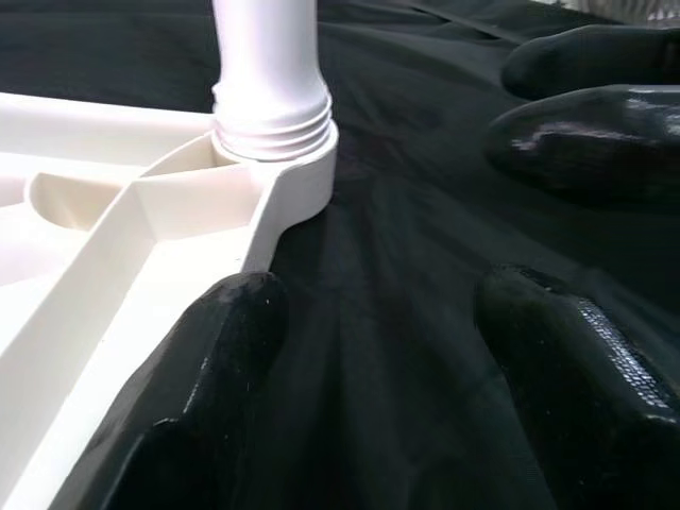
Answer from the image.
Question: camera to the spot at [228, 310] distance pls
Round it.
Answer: 3in

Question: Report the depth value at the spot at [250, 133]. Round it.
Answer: 6in

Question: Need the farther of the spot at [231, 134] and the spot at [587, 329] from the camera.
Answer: the spot at [231, 134]

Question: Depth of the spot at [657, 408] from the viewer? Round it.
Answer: 2in

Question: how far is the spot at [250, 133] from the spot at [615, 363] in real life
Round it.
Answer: 6in

